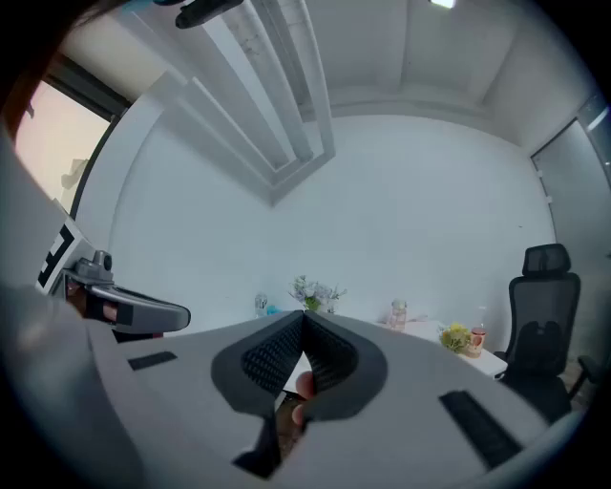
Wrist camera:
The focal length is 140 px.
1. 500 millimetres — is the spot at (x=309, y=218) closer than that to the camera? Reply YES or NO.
NO.
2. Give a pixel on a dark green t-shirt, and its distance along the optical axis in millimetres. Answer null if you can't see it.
null
